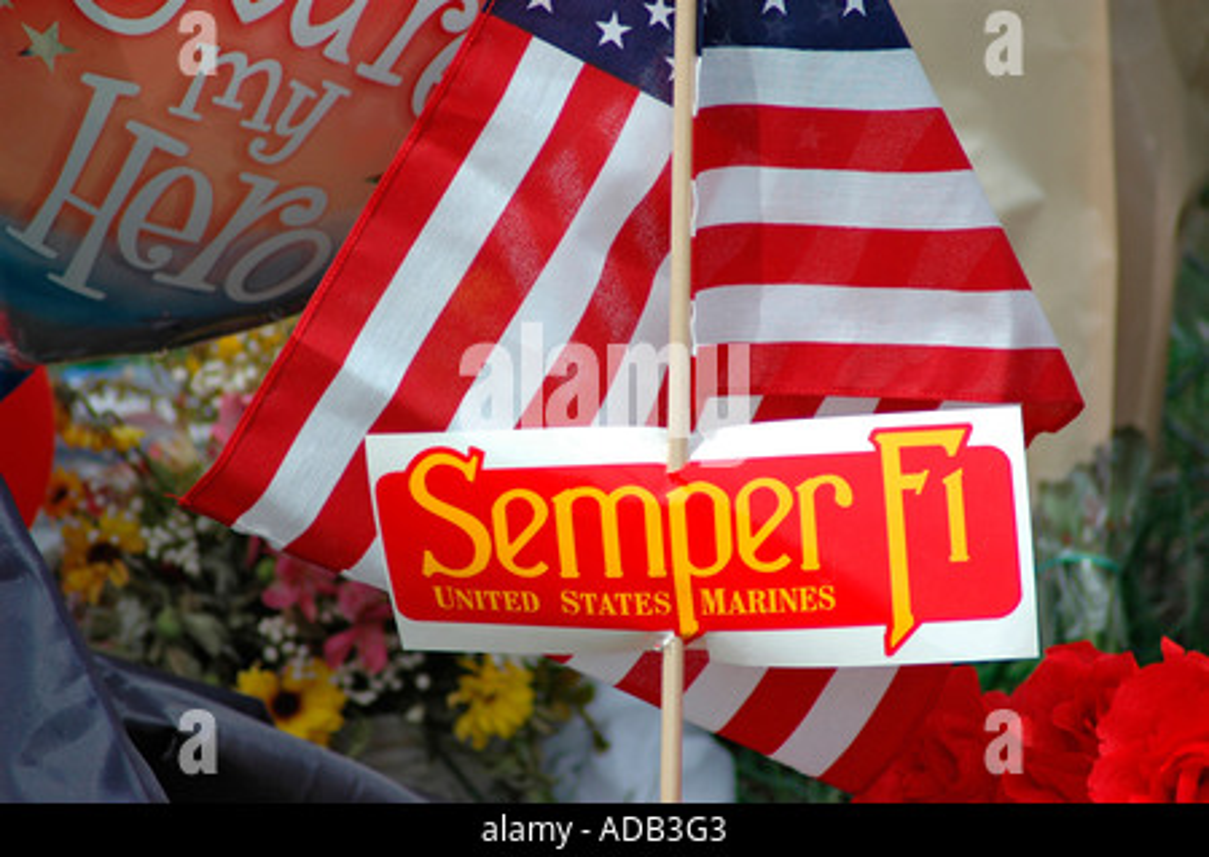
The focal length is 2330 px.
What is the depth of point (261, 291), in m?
1.062
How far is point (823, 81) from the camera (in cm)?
96.7
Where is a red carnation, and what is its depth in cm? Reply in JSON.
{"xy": [1062, 721], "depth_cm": 96.7}
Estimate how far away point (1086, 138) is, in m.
1.415
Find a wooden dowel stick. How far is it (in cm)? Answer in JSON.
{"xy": [673, 721], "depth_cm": 89.5}
